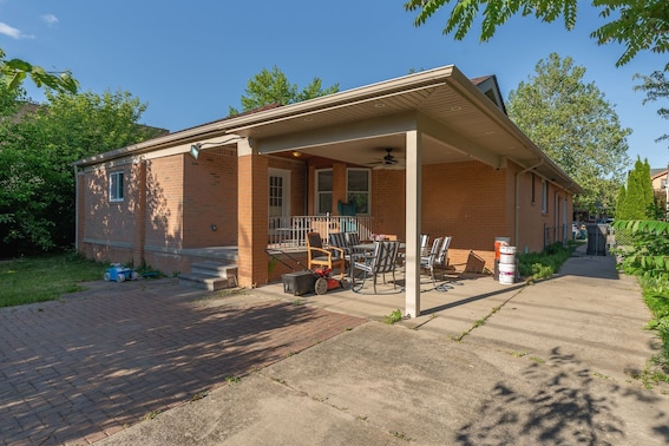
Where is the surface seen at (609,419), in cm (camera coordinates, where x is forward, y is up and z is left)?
(276, -157, -221)

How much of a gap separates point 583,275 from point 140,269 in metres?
12.6

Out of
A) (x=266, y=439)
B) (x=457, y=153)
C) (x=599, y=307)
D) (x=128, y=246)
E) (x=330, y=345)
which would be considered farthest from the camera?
(x=128, y=246)

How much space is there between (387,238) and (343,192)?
2019 mm

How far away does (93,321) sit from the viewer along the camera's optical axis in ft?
18.4

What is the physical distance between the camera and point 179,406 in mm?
3058

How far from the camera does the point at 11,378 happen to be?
3647 millimetres

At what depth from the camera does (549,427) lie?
265cm

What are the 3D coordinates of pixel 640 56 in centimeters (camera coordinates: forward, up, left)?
(457, 224, -411)

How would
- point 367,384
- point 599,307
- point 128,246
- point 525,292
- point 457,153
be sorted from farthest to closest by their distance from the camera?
point 128,246 → point 457,153 → point 525,292 → point 599,307 → point 367,384

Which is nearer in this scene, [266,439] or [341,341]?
[266,439]

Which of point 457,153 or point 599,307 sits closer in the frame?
point 599,307

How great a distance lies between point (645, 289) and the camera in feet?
23.6

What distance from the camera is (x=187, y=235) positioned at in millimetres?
9473

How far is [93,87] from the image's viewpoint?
21.0 m

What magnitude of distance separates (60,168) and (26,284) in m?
8.41

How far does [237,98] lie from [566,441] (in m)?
37.0

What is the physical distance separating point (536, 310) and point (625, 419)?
3370 millimetres

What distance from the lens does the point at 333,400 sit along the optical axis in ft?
10.2

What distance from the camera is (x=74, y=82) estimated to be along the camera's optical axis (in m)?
2.13

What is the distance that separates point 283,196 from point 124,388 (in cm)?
902

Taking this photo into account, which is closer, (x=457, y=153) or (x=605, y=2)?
(x=605, y=2)

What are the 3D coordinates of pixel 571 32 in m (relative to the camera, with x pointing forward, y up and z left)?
(4.78, 2.67, -3.32)
